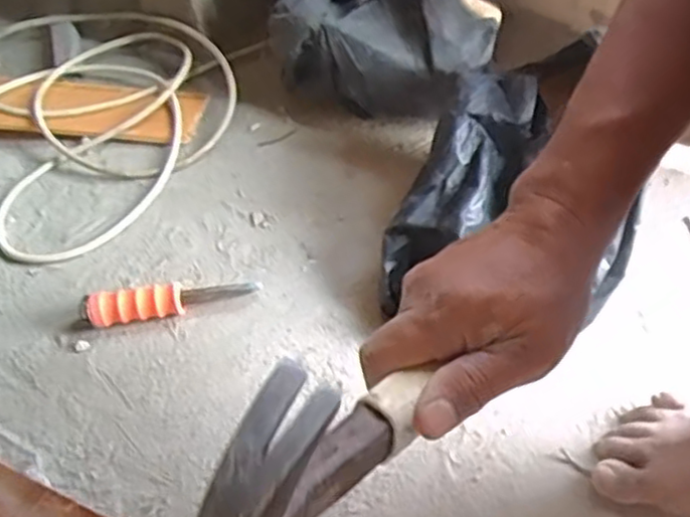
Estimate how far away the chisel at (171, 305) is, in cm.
68.9
